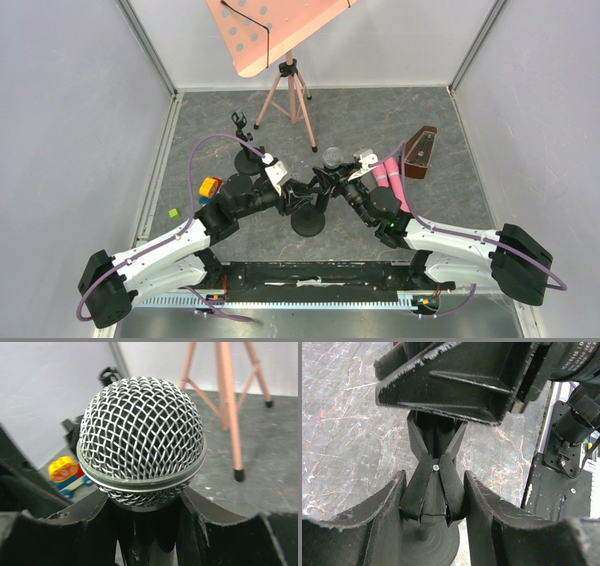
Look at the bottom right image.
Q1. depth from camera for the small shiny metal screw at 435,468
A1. approximately 13.7 cm

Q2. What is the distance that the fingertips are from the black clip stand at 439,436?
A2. approximately 3.1 cm

